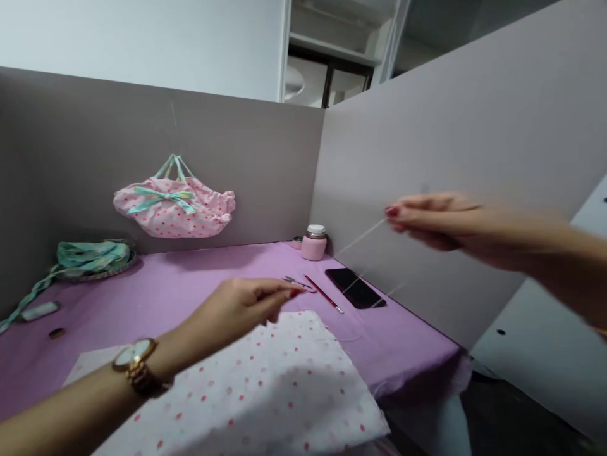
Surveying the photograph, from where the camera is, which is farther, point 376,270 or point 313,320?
point 376,270

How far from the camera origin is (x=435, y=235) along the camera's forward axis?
18.6 cm

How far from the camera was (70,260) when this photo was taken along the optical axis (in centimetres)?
42.5

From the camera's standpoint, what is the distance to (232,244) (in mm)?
736

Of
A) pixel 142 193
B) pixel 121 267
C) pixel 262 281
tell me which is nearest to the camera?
pixel 262 281

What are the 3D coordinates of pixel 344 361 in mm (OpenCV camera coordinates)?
(63, 288, 334)

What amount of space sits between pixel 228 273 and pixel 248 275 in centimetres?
6.3

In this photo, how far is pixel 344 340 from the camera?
37.6cm

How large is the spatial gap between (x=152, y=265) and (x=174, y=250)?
128mm

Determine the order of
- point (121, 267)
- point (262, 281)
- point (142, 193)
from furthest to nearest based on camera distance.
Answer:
point (121, 267) > point (142, 193) > point (262, 281)

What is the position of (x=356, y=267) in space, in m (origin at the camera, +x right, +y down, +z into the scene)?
(0.157, 0.159, 0.636)

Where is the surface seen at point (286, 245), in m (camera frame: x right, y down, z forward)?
(-0.070, 0.090, 0.759)

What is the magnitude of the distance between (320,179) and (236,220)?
0.367 metres

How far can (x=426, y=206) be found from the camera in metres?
0.185

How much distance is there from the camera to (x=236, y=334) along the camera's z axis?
0.164m

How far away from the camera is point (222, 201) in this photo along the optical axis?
0.544 meters

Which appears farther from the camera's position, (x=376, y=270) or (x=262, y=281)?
(x=376, y=270)

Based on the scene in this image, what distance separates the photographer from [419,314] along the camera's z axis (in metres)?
0.552

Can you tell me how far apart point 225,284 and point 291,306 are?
304 mm

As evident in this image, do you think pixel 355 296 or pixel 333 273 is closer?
pixel 355 296

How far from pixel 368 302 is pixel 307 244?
0.275m

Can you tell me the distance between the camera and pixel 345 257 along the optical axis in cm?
67.5

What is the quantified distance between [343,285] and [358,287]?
0.036m
